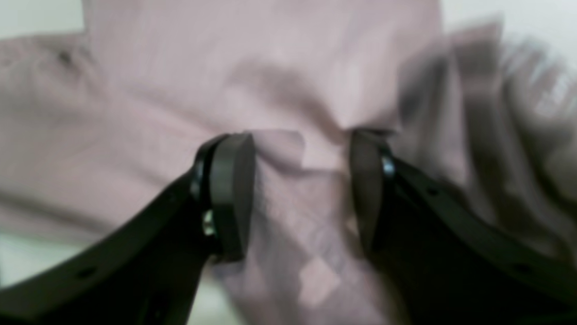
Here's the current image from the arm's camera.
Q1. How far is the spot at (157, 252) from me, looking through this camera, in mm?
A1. 67

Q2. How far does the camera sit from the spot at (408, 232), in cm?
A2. 7.8

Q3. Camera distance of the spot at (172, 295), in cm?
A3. 7.4

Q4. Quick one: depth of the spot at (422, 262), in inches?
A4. 2.9

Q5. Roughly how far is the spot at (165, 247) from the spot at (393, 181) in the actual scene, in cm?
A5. 6.4

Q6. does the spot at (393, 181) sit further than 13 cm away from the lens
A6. Nope.

